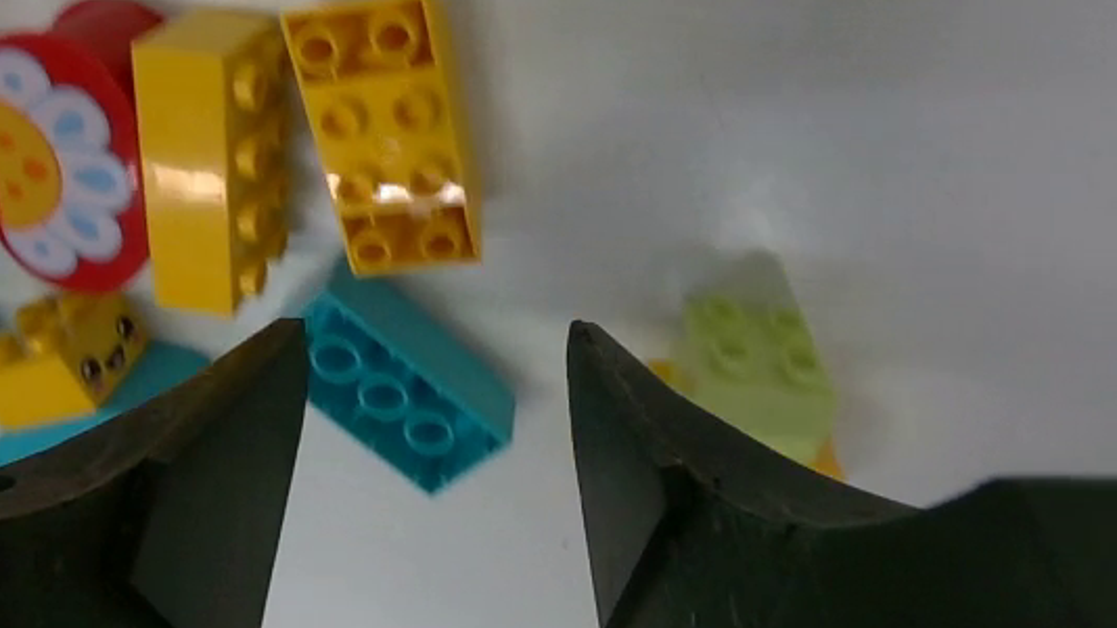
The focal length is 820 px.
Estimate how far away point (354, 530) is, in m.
0.268
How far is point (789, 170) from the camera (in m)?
0.190
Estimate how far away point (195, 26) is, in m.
0.176
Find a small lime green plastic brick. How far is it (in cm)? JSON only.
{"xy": [751, 361], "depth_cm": 18.8}
